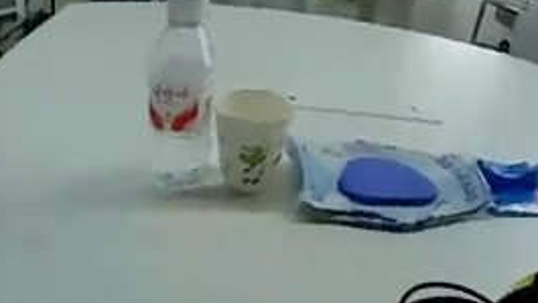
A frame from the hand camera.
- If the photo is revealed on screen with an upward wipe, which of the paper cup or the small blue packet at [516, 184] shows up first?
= the small blue packet
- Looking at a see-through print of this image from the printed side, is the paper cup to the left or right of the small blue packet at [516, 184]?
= left
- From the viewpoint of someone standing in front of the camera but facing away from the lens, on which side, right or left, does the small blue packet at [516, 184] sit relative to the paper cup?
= right
